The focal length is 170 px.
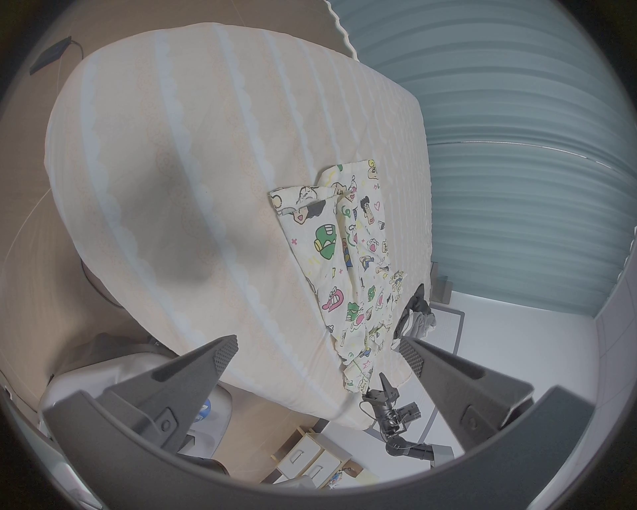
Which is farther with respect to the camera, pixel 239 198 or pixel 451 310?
pixel 451 310

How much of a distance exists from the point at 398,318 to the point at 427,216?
735 mm

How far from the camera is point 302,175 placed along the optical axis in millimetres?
222

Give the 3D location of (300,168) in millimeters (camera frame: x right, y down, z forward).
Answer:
(-24, -117, 218)

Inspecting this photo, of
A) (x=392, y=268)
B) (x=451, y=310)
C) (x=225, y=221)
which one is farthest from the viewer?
(x=451, y=310)

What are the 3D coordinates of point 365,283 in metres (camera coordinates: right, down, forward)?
(0.112, 0.068, 0.400)

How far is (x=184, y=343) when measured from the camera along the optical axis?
0.14 m

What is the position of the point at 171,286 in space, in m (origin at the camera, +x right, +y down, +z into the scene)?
(-0.133, 0.028, 0.126)

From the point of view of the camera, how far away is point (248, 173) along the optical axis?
16.6 cm

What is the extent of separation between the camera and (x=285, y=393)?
0.862 ft

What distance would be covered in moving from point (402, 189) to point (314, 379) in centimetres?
62.7

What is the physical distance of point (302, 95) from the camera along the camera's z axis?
19.6 cm

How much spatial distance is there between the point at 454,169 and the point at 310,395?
1.67m

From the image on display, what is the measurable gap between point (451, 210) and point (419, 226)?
826mm

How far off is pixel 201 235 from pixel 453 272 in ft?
7.47

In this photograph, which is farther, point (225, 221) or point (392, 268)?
point (392, 268)

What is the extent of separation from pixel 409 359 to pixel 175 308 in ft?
0.64

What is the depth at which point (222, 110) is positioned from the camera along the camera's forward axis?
0.420 feet

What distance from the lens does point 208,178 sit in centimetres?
13.6

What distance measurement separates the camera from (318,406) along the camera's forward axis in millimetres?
362

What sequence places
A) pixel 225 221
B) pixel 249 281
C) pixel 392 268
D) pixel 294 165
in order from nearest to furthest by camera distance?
pixel 225 221 < pixel 249 281 < pixel 294 165 < pixel 392 268

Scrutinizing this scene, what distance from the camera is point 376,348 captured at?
52.1cm
